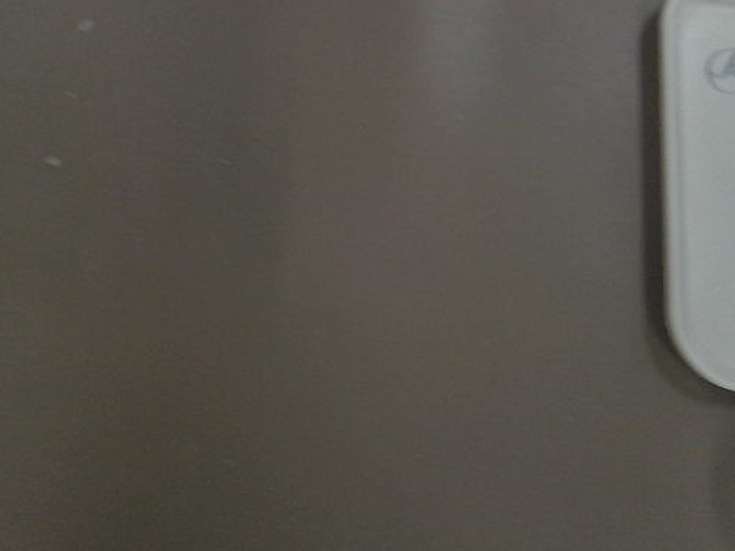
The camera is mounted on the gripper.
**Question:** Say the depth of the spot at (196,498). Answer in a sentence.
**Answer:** The spot at (196,498) is at a depth of 31.0 centimeters.

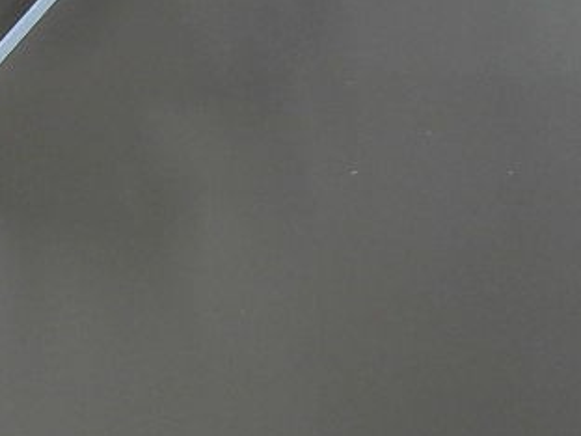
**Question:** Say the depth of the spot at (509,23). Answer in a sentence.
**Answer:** The spot at (509,23) is at a depth of 47.5 centimeters.

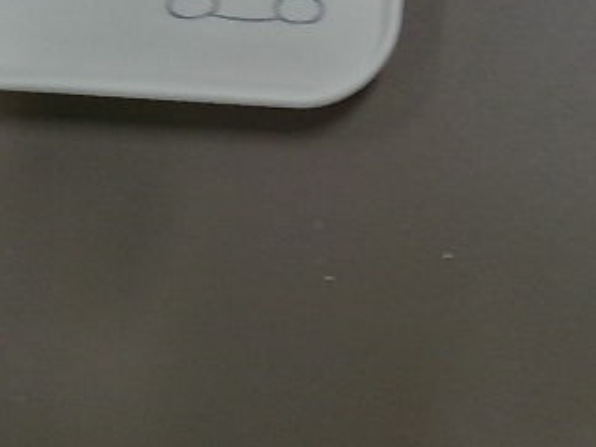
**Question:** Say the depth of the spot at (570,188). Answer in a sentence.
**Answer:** The spot at (570,188) is at a depth of 29.9 centimeters.

